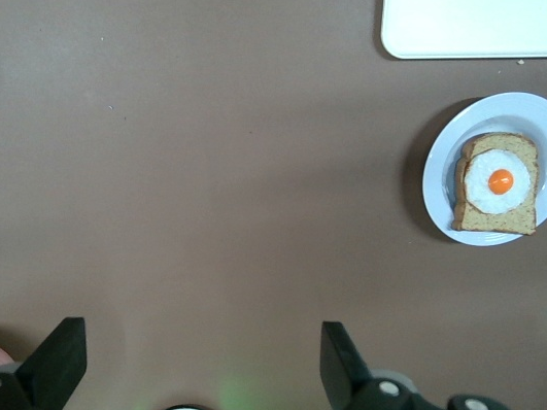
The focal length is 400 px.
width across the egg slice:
9.2 cm
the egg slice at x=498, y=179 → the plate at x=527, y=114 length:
9.4 cm
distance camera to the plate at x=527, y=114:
53.5 cm
